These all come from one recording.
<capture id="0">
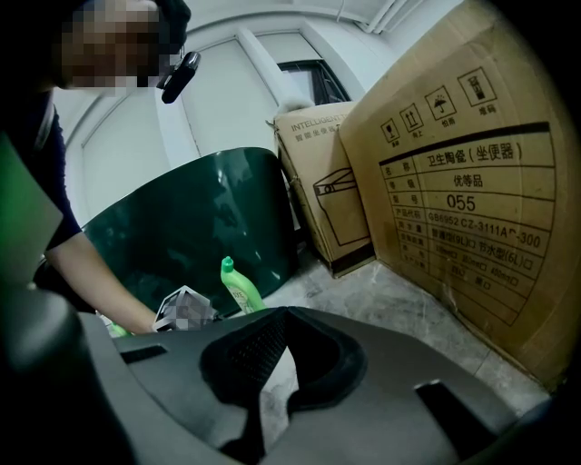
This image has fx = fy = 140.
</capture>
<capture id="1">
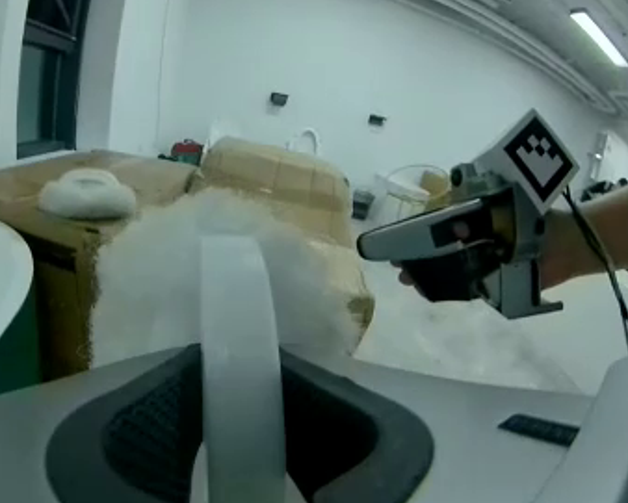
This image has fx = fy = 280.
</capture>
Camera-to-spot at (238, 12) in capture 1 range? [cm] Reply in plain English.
It's 207.3 centimetres away.

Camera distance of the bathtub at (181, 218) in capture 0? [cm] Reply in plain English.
The depth is 32.7 centimetres.

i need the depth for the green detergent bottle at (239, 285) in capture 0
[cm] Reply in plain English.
I'd estimate 33.3 centimetres.

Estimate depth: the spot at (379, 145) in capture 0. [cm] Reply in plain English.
Roughly 20.8 centimetres.

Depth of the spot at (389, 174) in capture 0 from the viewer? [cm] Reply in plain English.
Its depth is about 22.1 centimetres.

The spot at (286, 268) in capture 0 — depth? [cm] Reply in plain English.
It's roughly 53.8 centimetres from the lens.

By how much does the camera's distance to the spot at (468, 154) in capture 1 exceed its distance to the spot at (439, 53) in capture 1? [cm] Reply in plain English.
The spot at (468, 154) in capture 1 is 63.3 centimetres farther back.

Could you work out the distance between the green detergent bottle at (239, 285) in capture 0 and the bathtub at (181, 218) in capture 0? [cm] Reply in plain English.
25.3 centimetres

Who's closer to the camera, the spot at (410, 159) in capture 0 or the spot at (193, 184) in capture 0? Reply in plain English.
The spot at (410, 159) in capture 0 is closer to the camera.

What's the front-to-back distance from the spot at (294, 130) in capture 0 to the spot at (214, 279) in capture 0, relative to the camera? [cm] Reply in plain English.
About 8.0 centimetres further away.

